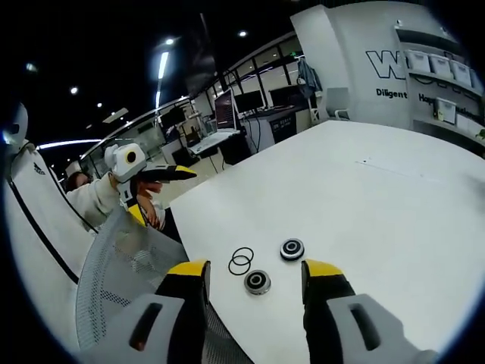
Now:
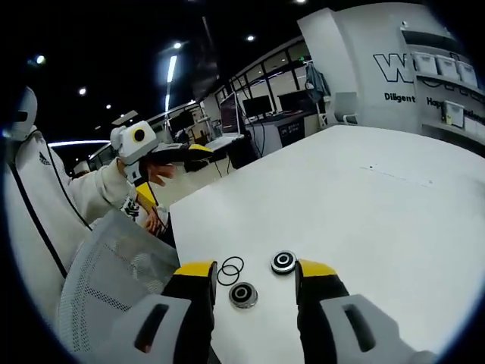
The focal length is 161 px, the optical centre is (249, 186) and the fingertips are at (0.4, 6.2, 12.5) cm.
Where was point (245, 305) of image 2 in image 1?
[260, 292]
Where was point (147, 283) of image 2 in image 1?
[151, 279]
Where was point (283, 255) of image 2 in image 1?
[291, 243]
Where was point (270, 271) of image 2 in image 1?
[279, 259]
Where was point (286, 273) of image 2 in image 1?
[295, 259]
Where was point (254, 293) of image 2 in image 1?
[267, 280]
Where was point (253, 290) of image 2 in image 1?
[267, 277]
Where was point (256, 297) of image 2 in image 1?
[269, 284]
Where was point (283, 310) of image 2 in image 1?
[294, 295]
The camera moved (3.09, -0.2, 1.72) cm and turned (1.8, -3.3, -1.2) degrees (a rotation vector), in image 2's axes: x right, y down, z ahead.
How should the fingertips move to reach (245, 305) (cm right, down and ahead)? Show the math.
In image 1: (260, 292)
Lens distortion: too large to triangulate
Depth ≈ 18.2 cm
Right of the camera ≈ -0.6 cm
Down from the camera ≈ 16.9 cm
Offset = (right, down, depth) - fingertips = (-0.6, 16.9, 18.2) - (0.4, 6.2, 12.5) = (-1.0, 10.7, 5.7) cm
Between the fingers? no
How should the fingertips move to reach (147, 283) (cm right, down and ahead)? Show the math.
In image 1: (151, 279)
Lens distortion: too large to triangulate
Depth ≈ 21.3 cm
Right of the camera ≈ -19.0 cm
Down from the camera ≈ 17.9 cm
Offset = (right, down, depth) - fingertips = (-19.0, 17.9, 21.3) - (0.4, 6.2, 12.5) = (-19.4, 11.7, 8.8) cm
Between the fingers? no
